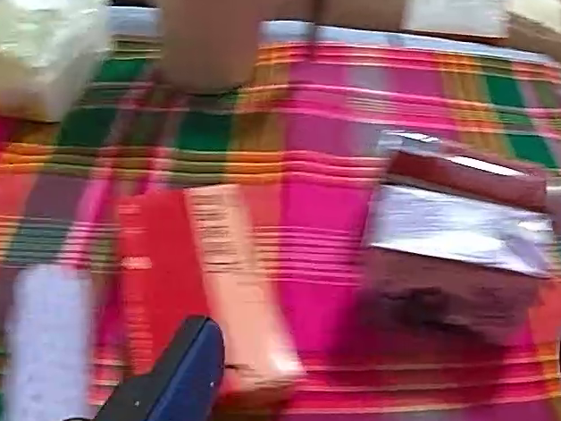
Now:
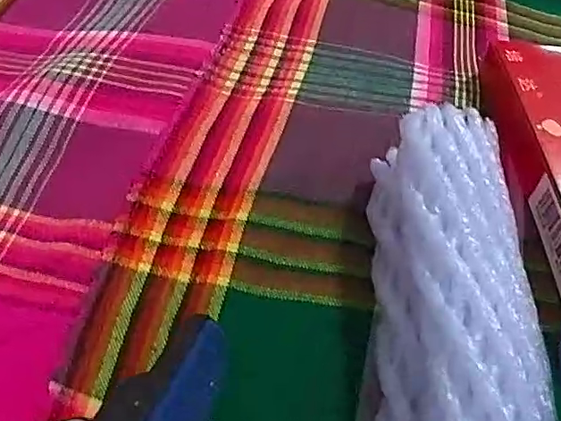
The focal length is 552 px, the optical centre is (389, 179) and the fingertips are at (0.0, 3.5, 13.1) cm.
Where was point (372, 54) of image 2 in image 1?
[54, 220]
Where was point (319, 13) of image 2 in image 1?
[25, 194]
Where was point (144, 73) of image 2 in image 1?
out of view
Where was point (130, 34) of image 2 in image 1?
out of view
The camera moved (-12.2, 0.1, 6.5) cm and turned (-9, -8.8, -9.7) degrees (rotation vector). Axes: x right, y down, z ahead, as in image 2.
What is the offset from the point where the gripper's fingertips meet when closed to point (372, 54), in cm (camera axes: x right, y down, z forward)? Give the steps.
In image 1: (54, 220)
Lens distortion: too large to triangulate
Depth by eye ≈ 19.3 cm
Right of the camera = (x − centre x) × depth / focal length = (372 − 389) × 19.3 / 552 = -0.6 cm
Down from the camera = (y − centre y) × depth / focal length = (54 − 179) × 19.3 / 552 = -4.4 cm
From the fingertips = (right, down, depth) − fingertips = (-0.6, -4.4, 19.3) − (0.0, 3.5, 13.1) = (-0.6, -7.9, 6.2) cm
If I closed now, would that point be between the fingertips? no
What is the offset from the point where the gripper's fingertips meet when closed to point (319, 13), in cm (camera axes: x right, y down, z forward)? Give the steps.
In image 1: (25, 194)
Lens distortion: too large to triangulate
Depth by eye ≈ 20.2 cm
Right of the camera ≈ -2.7 cm
Down from the camera ≈ -6.3 cm
From the fingertips = (right, down, depth) − fingertips = (-2.7, -6.3, 20.2) − (0.0, 3.5, 13.1) = (-2.7, -9.8, 7.1) cm
If I closed now, would that point be between the fingertips? no
